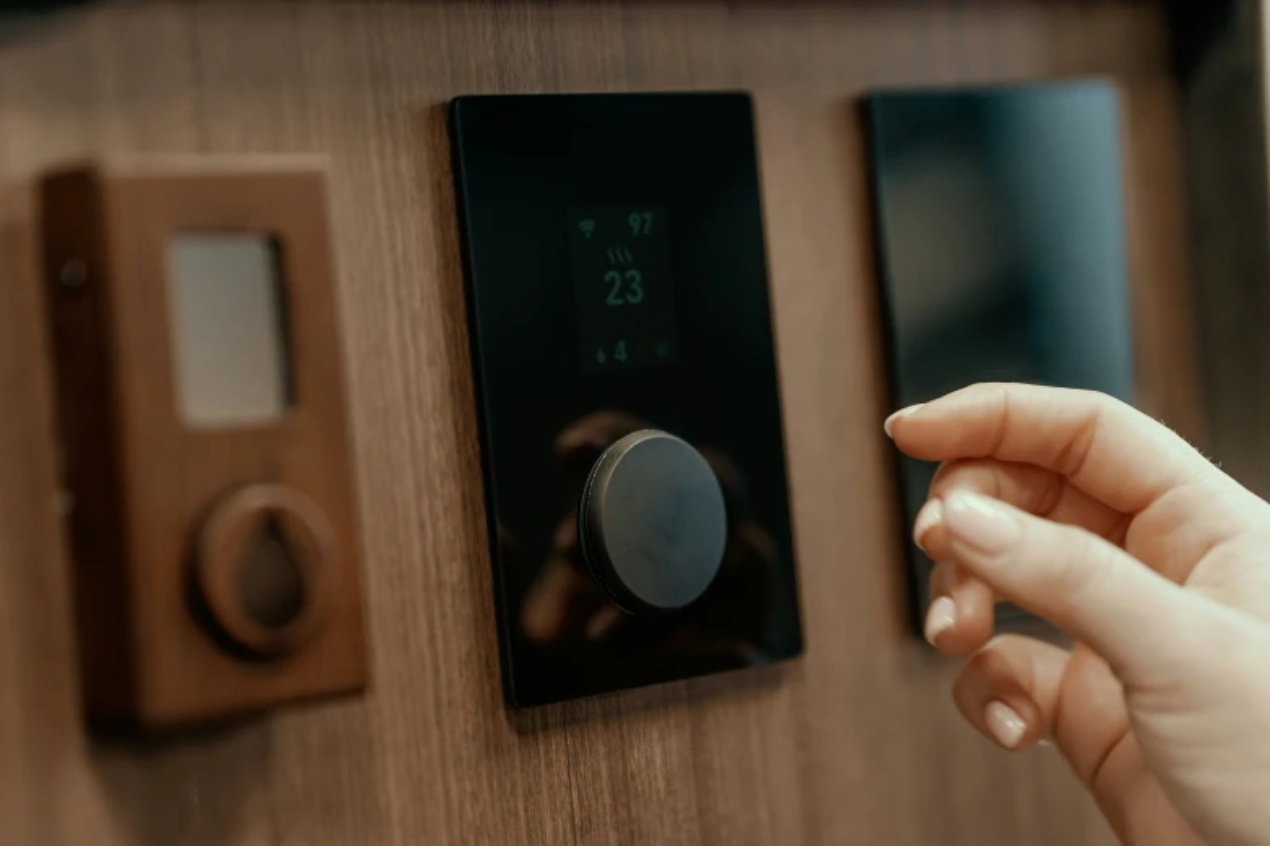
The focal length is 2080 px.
longest dimension the black glass control panel at [626, 386] -> Roughly 13.5 centimetres
Tell me the width of the circular dial at [652, 522] in the real world. -> Roughly 4.1 centimetres
Does the black glass control panel at [626, 386] fit in 3.7 centimetres of space side to side? -> No
